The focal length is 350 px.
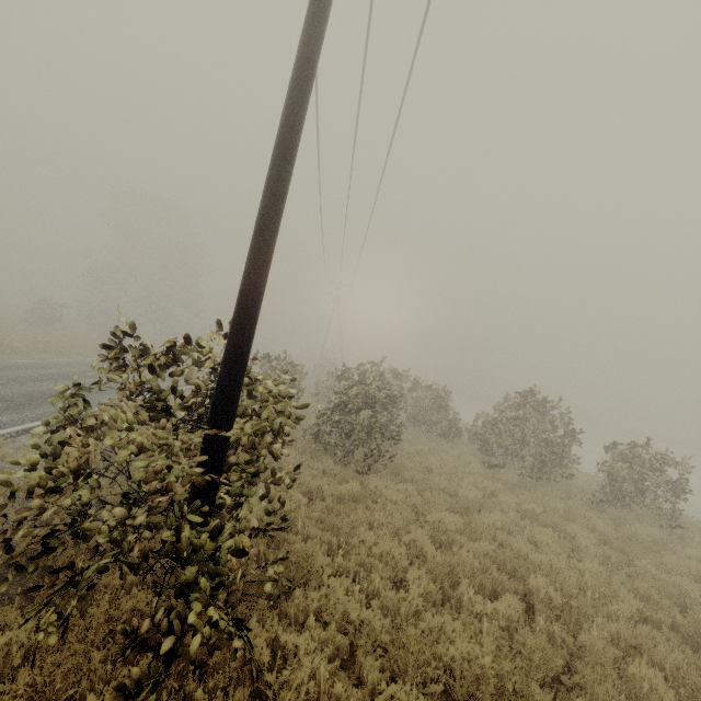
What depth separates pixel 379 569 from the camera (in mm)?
5781

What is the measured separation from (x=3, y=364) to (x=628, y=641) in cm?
2185

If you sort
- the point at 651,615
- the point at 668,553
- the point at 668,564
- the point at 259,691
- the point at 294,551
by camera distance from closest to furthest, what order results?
the point at 259,691 < the point at 294,551 < the point at 651,615 < the point at 668,564 < the point at 668,553

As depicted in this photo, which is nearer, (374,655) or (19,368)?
(374,655)

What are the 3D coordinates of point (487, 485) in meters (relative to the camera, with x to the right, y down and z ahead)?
(4.79, 4.71, 12.20)

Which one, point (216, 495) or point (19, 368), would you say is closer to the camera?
point (216, 495)

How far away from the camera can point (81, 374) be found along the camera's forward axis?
625 inches

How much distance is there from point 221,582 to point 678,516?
51.6 ft

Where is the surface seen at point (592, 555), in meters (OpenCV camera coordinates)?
(5.51, 4.69, 8.00)

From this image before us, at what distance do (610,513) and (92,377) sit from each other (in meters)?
20.6

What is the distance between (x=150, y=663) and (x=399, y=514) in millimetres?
5415

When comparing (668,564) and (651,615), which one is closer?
(651,615)

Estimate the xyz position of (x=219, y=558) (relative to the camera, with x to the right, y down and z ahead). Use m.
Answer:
(-1.16, 1.83, 3.10)

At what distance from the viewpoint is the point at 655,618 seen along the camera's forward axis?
6.23 m

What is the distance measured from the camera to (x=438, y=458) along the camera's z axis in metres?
14.1

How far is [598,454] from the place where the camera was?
102 feet

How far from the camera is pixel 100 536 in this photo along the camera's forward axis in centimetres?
299

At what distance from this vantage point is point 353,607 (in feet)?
16.0

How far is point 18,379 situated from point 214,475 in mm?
14052

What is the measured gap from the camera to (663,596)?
645 cm

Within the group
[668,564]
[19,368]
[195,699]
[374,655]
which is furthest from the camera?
[19,368]

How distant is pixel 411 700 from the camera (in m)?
3.68
